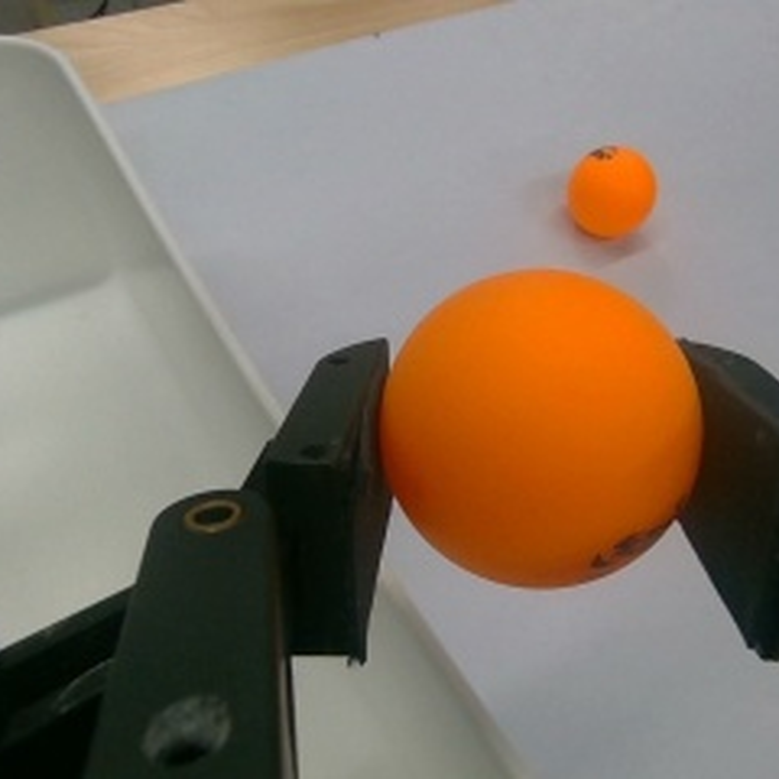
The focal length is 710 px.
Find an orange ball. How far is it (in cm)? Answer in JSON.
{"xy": [540, 407], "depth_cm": 8.1}
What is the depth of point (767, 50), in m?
0.444
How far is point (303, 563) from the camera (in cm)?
7.7
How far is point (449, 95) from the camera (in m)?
0.376
